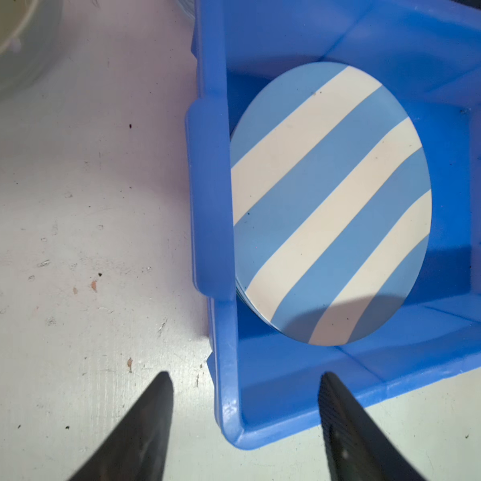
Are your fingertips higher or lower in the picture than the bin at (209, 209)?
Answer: lower
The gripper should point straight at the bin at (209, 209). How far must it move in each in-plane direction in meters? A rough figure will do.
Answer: 0.02 m left, then 0.04 m up
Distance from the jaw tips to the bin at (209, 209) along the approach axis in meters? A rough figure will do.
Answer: about 0.06 m
